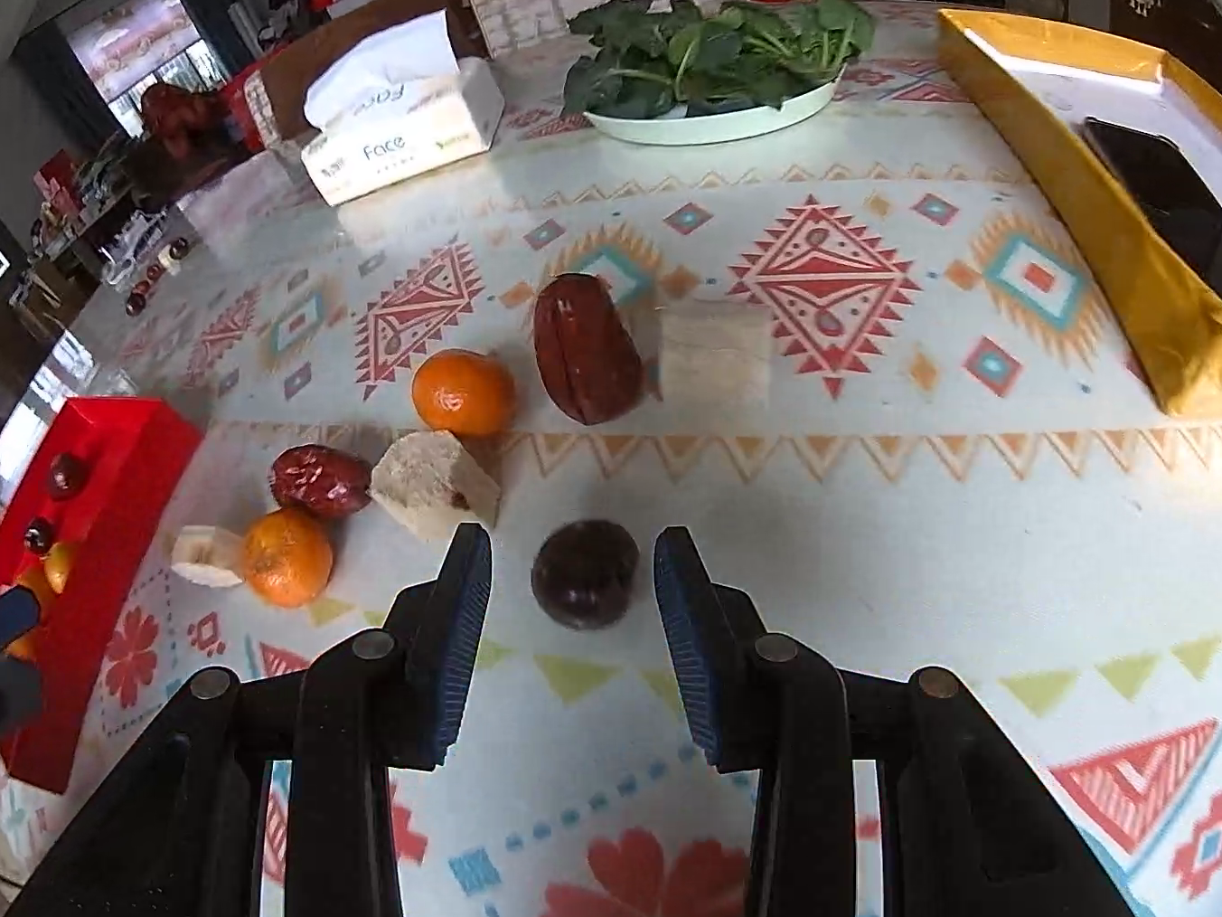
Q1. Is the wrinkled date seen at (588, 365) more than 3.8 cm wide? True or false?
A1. False.

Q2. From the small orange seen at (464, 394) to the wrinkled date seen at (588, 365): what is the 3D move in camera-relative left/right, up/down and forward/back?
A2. Right 3.8 cm; up 0.8 cm; back 1.3 cm.

